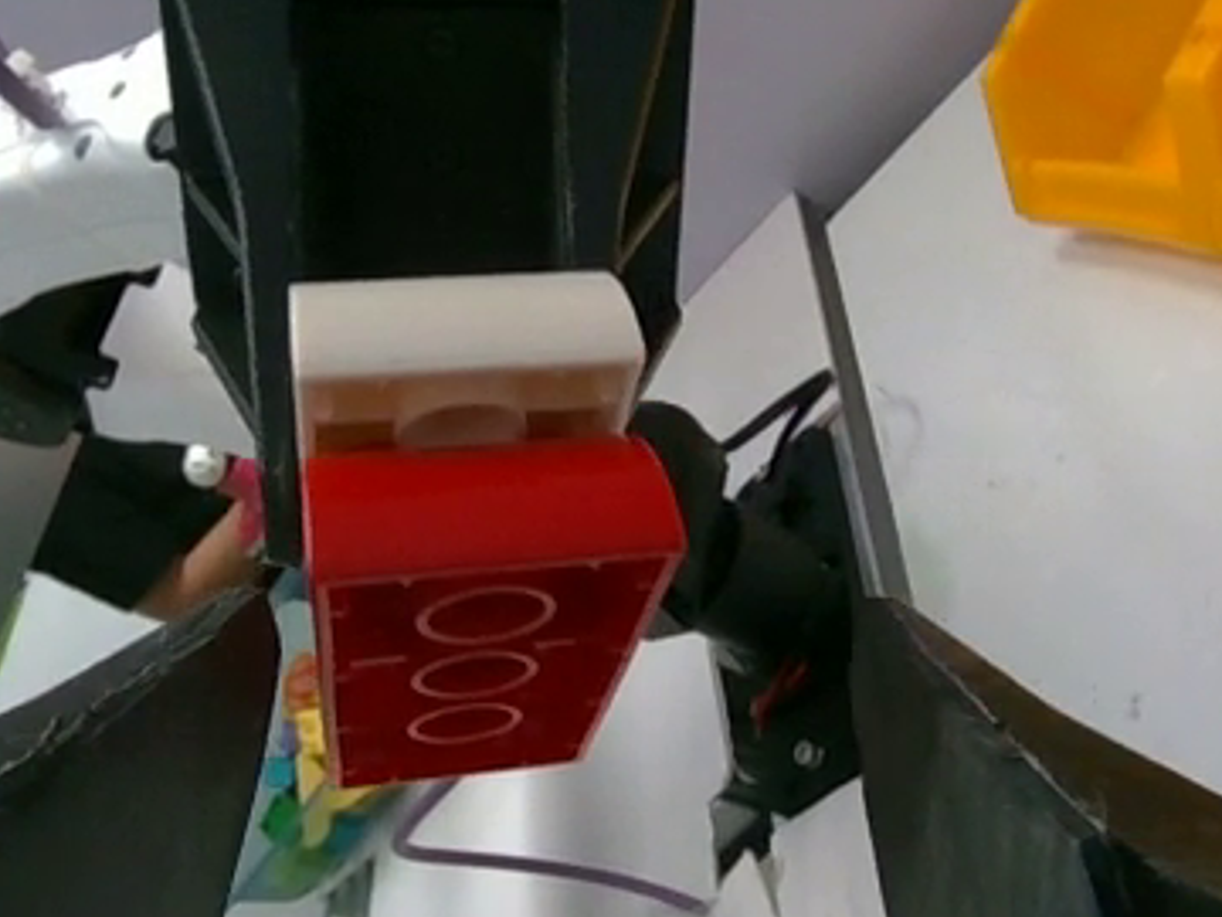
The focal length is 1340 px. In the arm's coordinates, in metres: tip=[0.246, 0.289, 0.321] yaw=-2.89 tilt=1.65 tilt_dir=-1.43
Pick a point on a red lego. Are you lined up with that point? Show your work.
Red lego: at (487, 579)
Going straight down, the gripper lands: right of the image
Offset right in the image ≈ 0.020 m (measured in the arm's xy plane; from this camera angle, the point appears left of the landing spot)
Offset up in the image ≈ -0.020 m
Image right, in the arm's axes = (cos(yaw), sin(yaw)) = (cos(-2.89), sin(-2.89)) = (-0.969, -0.249)
Image up, in the arm's axes = (-sin(yaw), cos(yaw)) = (0.249, -0.969)
Move = offset right * image right + offset up * image up = 0.020 * (-0.969, -0.249) + (-0.020) * (0.249, -0.969) = (-0.024, 0.014) m
New position = tip + move = (0.246, 0.289) + (-0.024, 0.014) = (0.222, 0.303) m
Length of the move = sqrt((-0.024)^2 + 0.014^2) = 0.028 m
Lined up (within 0.02 m)? 0.028 >= 0.02, so no
